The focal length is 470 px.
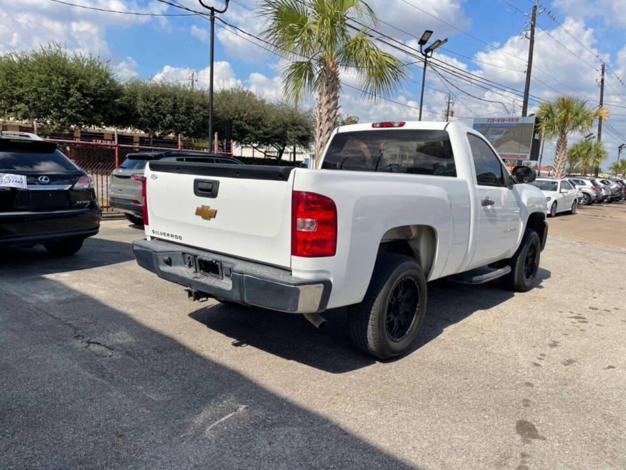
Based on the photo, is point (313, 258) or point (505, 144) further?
point (505, 144)

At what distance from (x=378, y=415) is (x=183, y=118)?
3367 cm

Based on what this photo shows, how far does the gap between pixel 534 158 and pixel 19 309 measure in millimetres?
30534

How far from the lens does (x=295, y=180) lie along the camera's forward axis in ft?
9.86

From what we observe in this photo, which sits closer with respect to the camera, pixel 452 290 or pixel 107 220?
pixel 452 290

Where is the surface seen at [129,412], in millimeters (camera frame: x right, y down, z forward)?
(-1111, 1076, 2850)

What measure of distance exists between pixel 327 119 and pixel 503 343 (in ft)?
26.9

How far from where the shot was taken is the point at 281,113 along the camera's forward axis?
4006 centimetres

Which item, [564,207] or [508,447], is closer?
[508,447]

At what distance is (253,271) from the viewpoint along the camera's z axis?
3.19m

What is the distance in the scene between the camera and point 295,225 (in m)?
3.03

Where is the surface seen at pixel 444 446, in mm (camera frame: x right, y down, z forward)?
(741, 1194, 2656)

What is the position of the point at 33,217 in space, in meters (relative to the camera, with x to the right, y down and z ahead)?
(-3.38, -0.21, 5.69)

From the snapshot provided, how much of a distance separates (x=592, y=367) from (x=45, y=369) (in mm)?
4256

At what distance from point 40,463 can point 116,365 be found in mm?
1142

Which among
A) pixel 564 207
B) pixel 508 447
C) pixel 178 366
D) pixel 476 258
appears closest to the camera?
pixel 508 447

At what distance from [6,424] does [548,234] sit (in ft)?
44.3

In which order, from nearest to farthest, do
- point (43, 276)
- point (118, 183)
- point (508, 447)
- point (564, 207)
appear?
1. point (508, 447)
2. point (43, 276)
3. point (118, 183)
4. point (564, 207)

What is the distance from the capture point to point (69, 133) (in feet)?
94.1

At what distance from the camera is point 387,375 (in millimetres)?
3557

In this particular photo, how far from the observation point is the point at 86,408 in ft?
9.39

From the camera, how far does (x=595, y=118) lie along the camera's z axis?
27.4m

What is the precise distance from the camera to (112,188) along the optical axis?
32.5 feet
